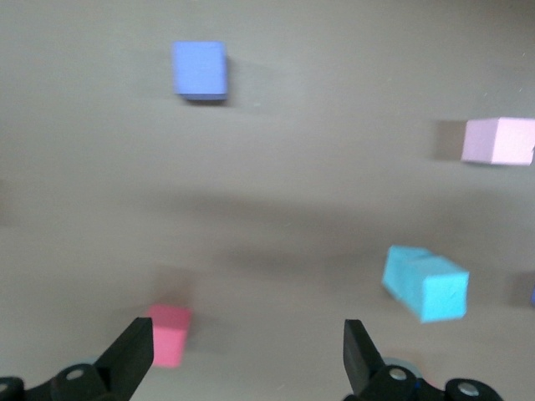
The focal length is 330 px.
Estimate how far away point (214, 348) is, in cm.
52.5
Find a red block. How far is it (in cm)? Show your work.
Pixel: (170, 319)
Opposite edges: (160, 366), (170, 306)
Span in the image = √((170 - 160)² + (366 - 306)²) = 61 px
Actual span ≈ 8.3 cm
Depth = focal length · actual span / span in the image = 330 · 8.3 / 61 = 44.9 cm
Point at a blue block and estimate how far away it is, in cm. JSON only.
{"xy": [424, 280], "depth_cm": 40.8}
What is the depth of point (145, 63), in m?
0.429
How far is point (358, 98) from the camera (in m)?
0.461
